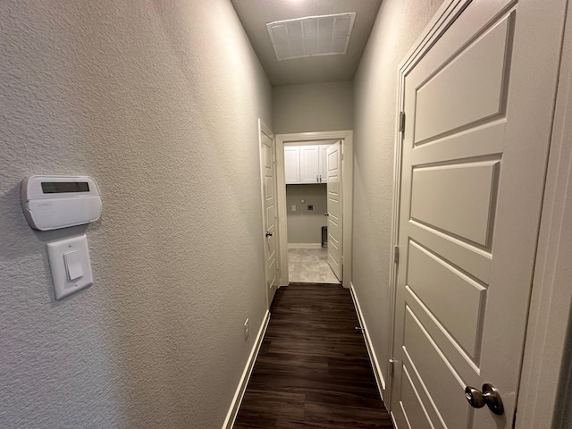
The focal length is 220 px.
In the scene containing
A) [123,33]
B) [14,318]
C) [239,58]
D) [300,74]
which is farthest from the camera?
[300,74]

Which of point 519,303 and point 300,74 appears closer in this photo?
point 519,303

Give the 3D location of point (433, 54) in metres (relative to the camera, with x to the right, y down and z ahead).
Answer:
(0.58, -0.63, 0.87)

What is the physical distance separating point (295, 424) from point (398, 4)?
2542 mm

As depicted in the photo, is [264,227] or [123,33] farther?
[264,227]

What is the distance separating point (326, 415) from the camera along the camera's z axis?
4.75 ft

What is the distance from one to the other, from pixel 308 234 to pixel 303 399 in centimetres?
358

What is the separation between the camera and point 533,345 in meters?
0.47

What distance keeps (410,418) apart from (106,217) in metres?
1.60

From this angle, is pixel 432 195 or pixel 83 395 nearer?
pixel 83 395

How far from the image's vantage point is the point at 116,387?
60 centimetres

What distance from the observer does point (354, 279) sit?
2865 mm

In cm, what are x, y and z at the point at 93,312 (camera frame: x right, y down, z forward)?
(-47, 24, 54)

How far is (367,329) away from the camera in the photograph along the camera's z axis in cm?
206

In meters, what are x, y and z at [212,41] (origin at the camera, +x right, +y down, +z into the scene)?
(-0.40, -0.93, 1.20)

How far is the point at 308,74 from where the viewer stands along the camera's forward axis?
255 cm

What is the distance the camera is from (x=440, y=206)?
2.77 feet

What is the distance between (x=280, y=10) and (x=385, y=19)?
0.72 meters

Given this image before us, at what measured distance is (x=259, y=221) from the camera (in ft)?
7.19

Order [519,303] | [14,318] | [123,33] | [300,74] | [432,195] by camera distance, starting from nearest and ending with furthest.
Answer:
1. [14,318]
2. [519,303]
3. [123,33]
4. [432,195]
5. [300,74]

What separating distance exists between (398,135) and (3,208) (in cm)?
146

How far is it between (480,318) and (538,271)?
27 centimetres

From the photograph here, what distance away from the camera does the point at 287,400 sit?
1.55m
